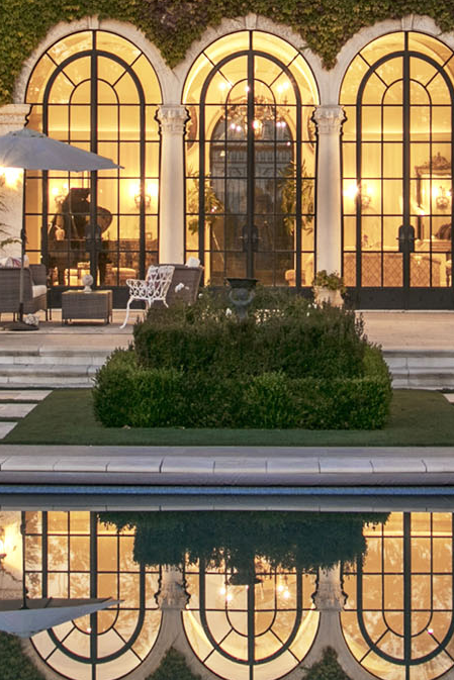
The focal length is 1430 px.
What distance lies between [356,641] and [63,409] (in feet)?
20.5

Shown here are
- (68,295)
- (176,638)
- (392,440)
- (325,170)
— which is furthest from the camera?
(325,170)

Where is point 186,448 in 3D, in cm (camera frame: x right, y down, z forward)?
(-28, 75, 996)

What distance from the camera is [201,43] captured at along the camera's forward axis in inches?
786

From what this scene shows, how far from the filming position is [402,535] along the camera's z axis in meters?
7.83

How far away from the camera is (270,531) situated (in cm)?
793

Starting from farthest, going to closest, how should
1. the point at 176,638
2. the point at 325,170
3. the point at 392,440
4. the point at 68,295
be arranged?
the point at 325,170 → the point at 68,295 → the point at 392,440 → the point at 176,638

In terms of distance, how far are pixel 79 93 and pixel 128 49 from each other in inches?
42.8

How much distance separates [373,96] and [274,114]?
4.73 ft

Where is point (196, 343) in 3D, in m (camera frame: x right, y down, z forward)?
(-0.24, 0.02, 11.11)

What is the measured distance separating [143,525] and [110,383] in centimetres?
309

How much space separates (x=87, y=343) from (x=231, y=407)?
15.9 feet

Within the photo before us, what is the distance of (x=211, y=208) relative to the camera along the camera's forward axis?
2062cm

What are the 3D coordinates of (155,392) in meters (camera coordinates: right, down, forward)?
(-0.55, 0.40, 10.95)

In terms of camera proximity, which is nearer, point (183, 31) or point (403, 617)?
point (403, 617)

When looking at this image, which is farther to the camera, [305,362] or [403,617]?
[305,362]

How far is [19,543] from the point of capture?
7.65 metres

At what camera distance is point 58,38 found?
20.0m

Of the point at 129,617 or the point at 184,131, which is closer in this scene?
the point at 129,617

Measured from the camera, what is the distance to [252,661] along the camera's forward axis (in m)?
5.76

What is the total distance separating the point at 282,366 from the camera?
1114 cm

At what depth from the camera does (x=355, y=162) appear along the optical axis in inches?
799

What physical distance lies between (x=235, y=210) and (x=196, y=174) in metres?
0.77
